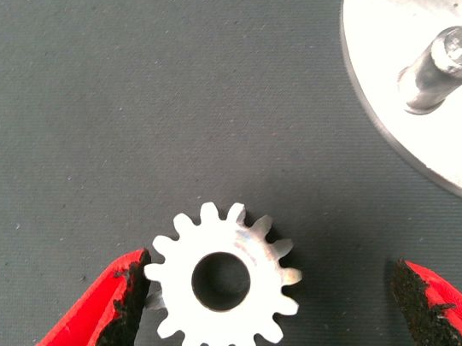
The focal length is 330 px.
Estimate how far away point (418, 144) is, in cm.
10.4
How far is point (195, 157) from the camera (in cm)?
11.4
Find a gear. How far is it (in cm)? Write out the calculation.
Pixel: (220, 329)
Opposite edges: (161, 288), (301, 277)
Size in pixels = √((301 − 161)² + (288 − 277)²) = 140 px
Actual size ≈ 3.6 cm
Distance from the camera = focal length × actual size ÷ size in pixels = 330 × 3.6 ÷ 140 = 8.5 cm
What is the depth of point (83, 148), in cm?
11.6
